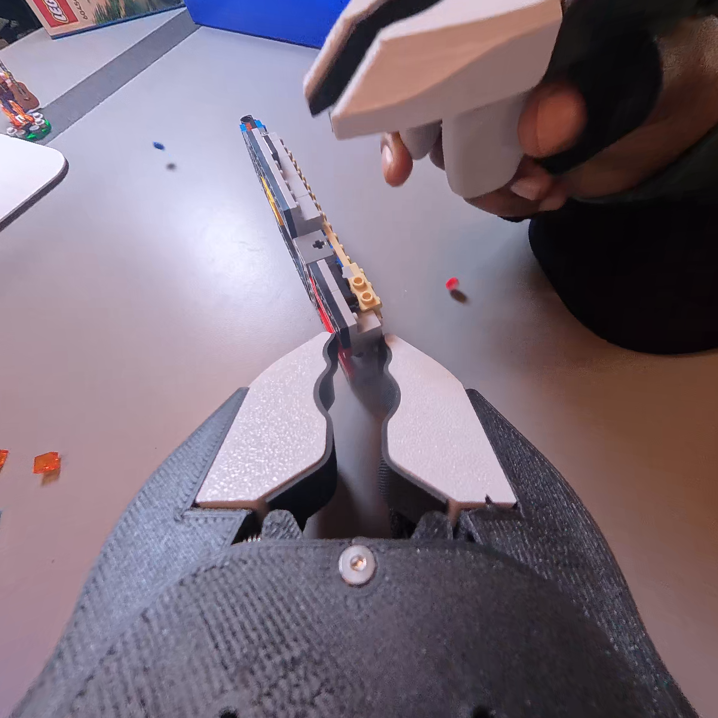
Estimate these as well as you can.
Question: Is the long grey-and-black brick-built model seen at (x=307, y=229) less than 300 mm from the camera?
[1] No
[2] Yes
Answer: 2

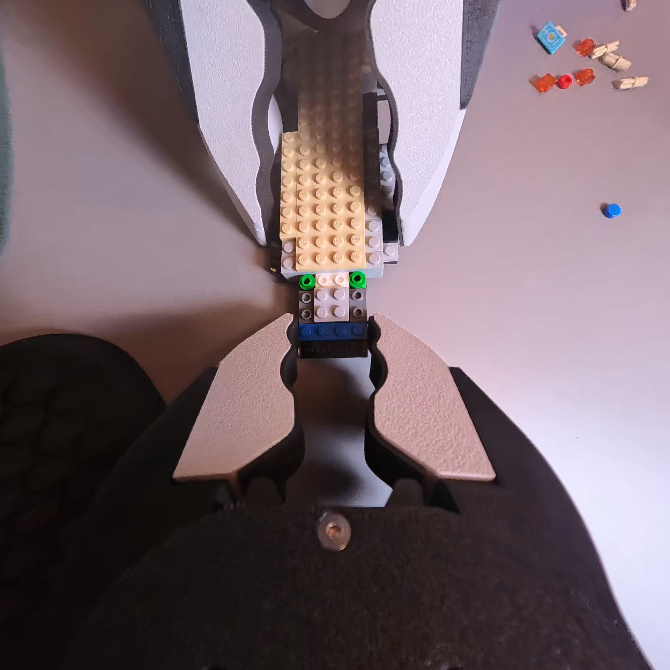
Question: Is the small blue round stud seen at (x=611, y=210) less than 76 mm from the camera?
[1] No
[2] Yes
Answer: 1

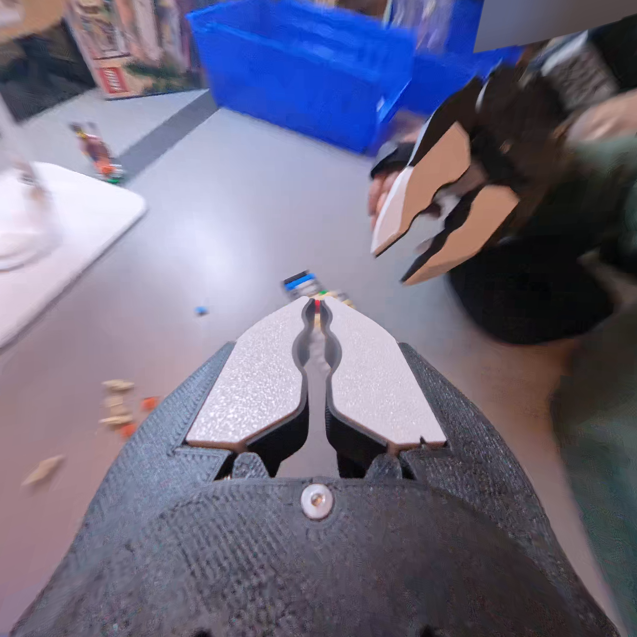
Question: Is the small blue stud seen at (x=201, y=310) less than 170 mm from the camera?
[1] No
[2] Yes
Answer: 1

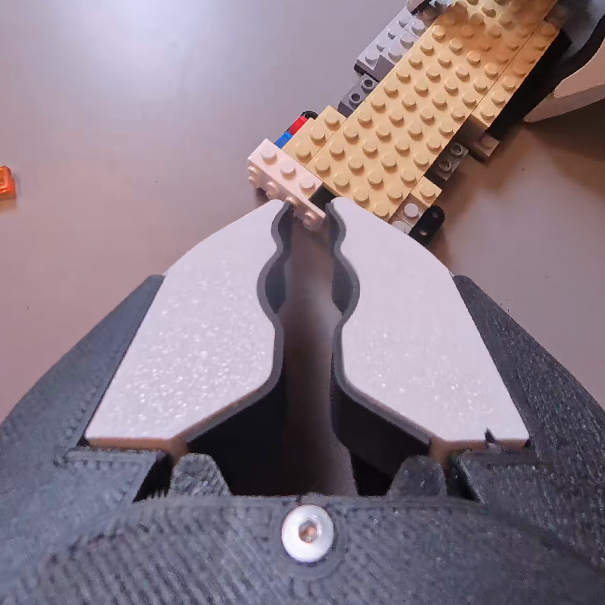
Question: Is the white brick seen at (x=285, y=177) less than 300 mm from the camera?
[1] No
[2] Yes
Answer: 2

